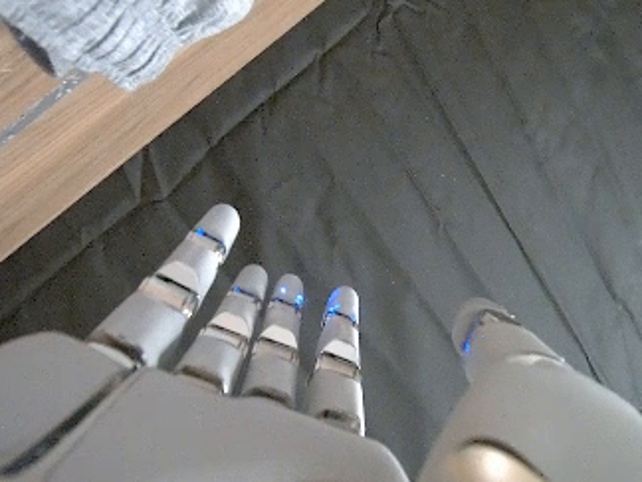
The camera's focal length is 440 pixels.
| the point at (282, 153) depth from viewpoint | 60.5 centimeters |
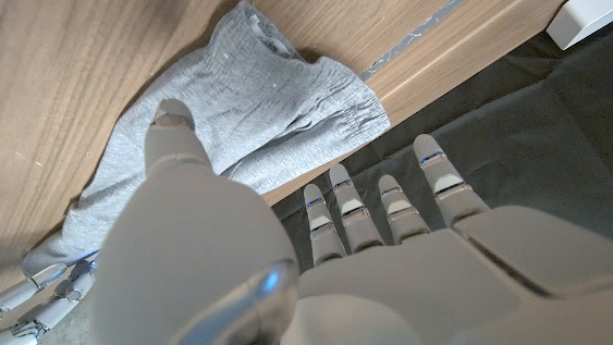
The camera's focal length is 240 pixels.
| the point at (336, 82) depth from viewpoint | 24.2 centimeters |
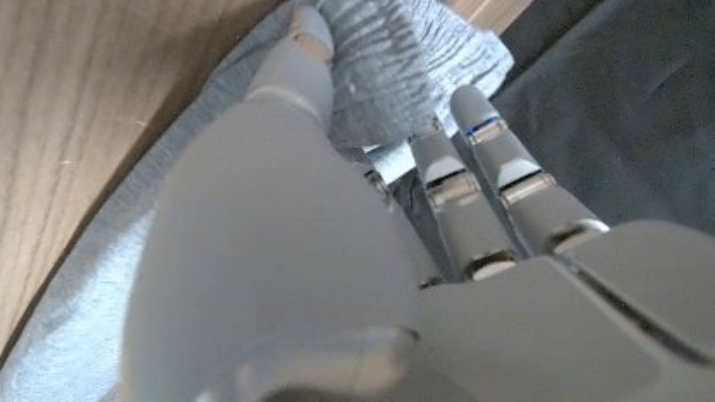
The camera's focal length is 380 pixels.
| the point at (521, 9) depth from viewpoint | 44.2 centimeters |
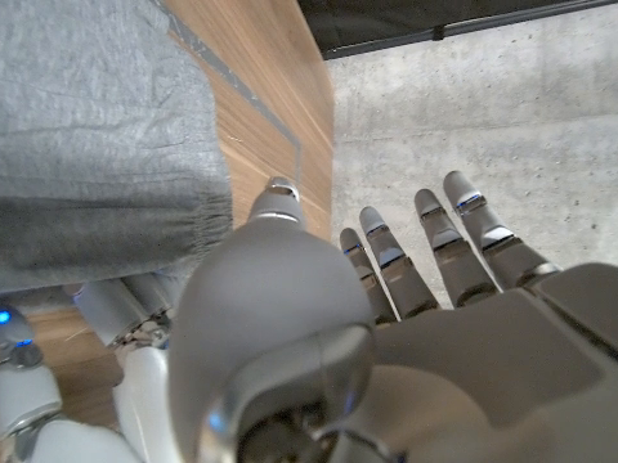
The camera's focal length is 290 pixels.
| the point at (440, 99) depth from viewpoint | 68.1 centimeters |
